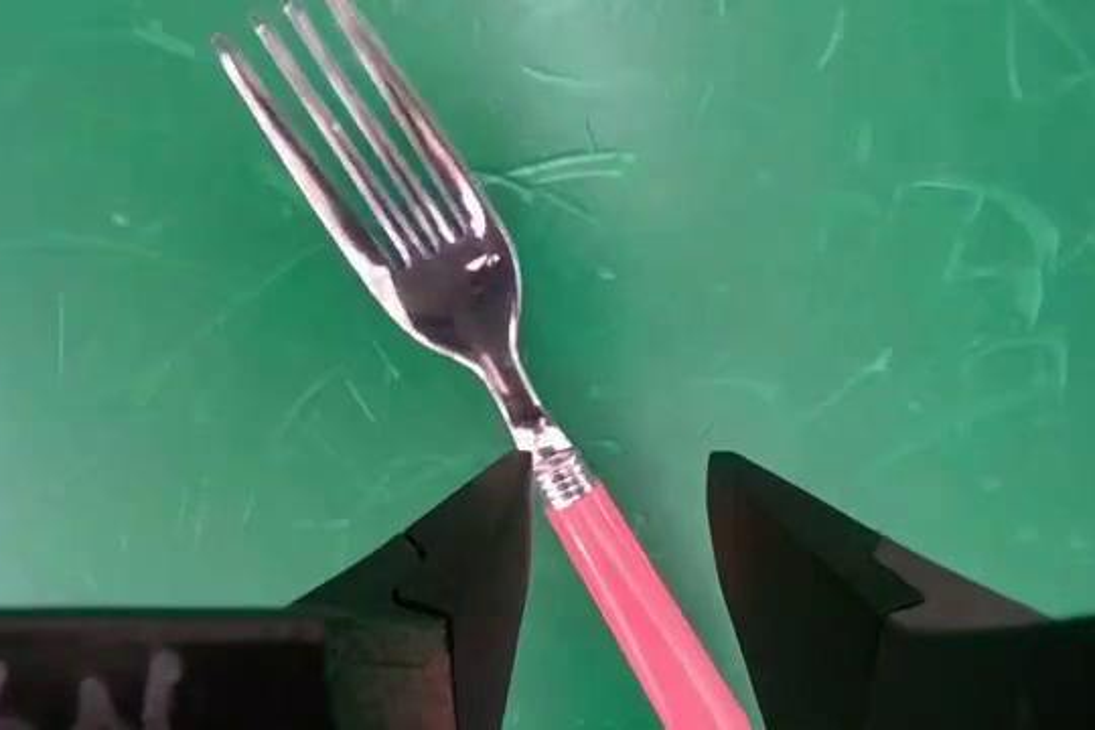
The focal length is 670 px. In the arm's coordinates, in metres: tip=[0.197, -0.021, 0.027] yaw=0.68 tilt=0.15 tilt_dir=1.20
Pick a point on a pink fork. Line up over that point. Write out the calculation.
Pink fork: at (481, 355)
Spot straight below the gripper: (589, 404)
Gap right in the image ≈ -0.024 m
Gap up in the image ≈ 0.015 m
Image right, in the arm's axes = (cos(yaw), sin(yaw)) = (cos(0.68), sin(0.68)) = (0.778, 0.629)
Image up, in the arm's axes = (-sin(yaw), cos(yaw)) = (-0.629, 0.778)
Move = gap right × image right + gap up × image up = -0.024 × (0.778, 0.629) + 0.015 × (-0.629, 0.778) = (-0.028, -0.003) m
New position = tip + move = (0.197, -0.021) + (-0.028, -0.003) = (0.169, -0.024) m
Distance to move = √((-0.028)² + (-0.003)²) = 0.028 m
Lined up before the move (within 0.02 m)? 0.028 ≥ 0.02, so no
